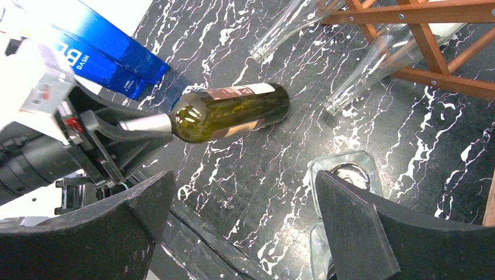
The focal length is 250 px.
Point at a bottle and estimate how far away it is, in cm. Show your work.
Position in the image: (213, 114)
Opposite edges: (200, 91), (210, 140)
Span in pixels = sqrt((210 - 200)**2 + (140 - 91)**2) = 50 px
Physical span ~ 6.8 cm
Depth = focal length * physical span / span in pixels = 250 * 6.8 / 50 = 34.0 cm
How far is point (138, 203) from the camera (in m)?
0.101
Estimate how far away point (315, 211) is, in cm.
43.7
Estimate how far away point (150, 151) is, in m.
0.311
